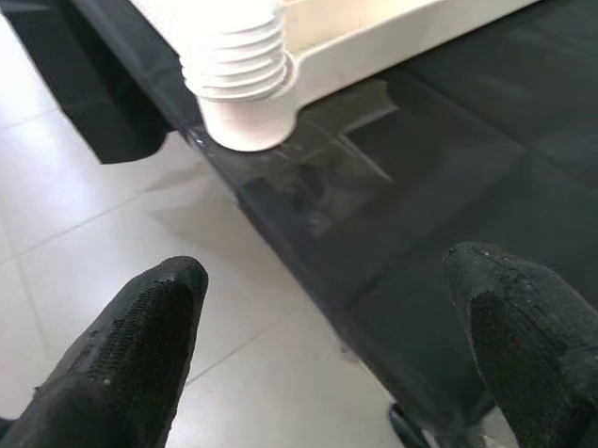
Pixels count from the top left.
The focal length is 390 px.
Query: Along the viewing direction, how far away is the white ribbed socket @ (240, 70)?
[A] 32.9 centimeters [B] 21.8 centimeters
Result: [B]
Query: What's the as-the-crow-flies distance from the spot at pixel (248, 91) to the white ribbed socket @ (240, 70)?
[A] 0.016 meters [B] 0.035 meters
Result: [A]
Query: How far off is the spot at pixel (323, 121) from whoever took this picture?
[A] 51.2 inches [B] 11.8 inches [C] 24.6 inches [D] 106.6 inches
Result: [B]
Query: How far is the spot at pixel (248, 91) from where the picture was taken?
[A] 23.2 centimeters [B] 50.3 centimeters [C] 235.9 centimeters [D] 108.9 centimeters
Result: [A]
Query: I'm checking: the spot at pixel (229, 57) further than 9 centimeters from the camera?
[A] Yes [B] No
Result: [A]
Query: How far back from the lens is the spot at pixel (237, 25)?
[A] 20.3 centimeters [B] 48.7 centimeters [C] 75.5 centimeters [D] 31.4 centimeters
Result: [A]
